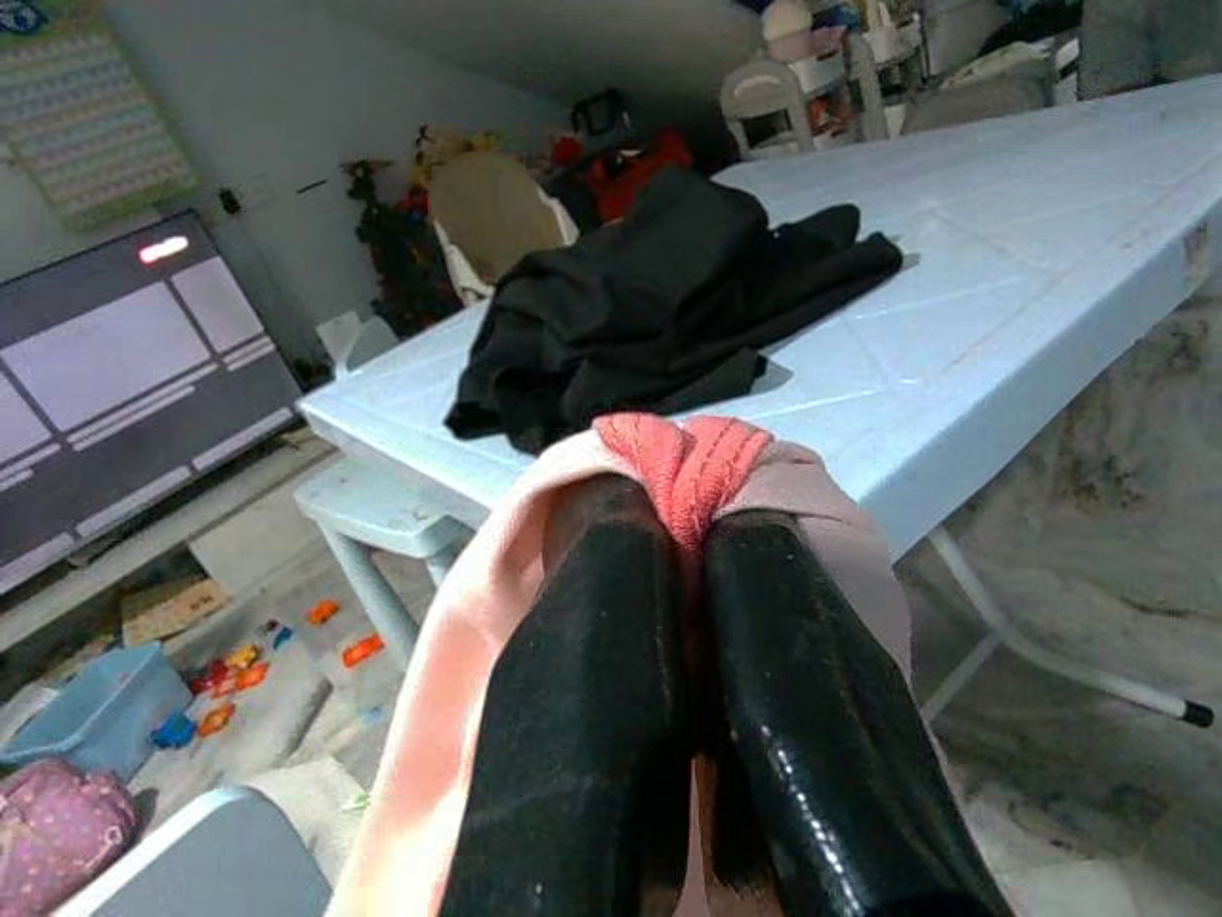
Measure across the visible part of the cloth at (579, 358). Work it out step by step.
Actual span ≈ 29.7 cm
Endpoints: (458, 434), (803, 220)
Span in pixels = √((803 - 458)² + (434 - 220)²) = 406 px
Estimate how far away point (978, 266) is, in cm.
48.5
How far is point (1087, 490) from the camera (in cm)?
126.2
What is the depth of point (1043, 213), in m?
0.527
